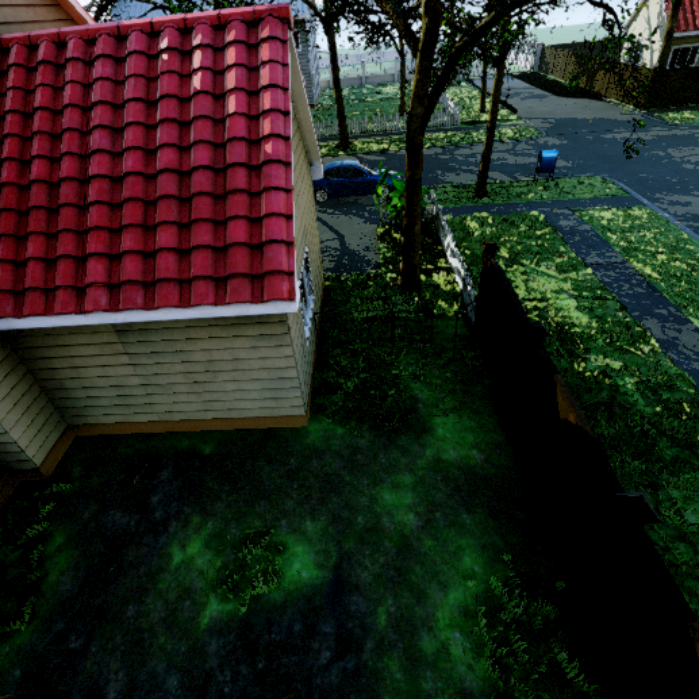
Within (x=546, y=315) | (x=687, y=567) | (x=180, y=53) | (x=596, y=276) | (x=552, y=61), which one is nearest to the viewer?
(x=687, y=567)

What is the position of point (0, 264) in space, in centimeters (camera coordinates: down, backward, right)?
(-131, -667, -542)

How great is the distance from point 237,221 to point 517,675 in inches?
277

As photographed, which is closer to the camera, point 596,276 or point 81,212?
point 81,212

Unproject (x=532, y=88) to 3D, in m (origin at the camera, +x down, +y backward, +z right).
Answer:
(-22.43, -38.32, 15.70)

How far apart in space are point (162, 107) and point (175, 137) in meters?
0.56

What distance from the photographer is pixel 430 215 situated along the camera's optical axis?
16788 millimetres

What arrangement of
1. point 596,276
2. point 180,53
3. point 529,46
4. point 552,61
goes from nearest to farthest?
point 180,53, point 596,276, point 552,61, point 529,46

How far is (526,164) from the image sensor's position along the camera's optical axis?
2196 centimetres

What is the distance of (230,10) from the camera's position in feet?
23.4

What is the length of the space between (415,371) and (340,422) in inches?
89.1

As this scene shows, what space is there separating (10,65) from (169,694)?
986 cm

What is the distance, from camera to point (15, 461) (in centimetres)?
787

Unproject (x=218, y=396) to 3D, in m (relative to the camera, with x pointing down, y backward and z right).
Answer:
(0.93, -8.30, -2.54)

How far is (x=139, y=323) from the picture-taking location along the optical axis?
7274 millimetres

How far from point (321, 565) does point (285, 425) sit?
3015 mm

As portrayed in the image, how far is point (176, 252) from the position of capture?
6.56 meters

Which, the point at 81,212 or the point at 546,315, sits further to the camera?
the point at 546,315

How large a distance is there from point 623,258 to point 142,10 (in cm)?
4028

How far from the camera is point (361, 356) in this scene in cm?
1043

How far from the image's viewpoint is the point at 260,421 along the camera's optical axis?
8.74 metres

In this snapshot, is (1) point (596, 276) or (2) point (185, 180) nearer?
(2) point (185, 180)

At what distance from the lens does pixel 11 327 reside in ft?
22.2
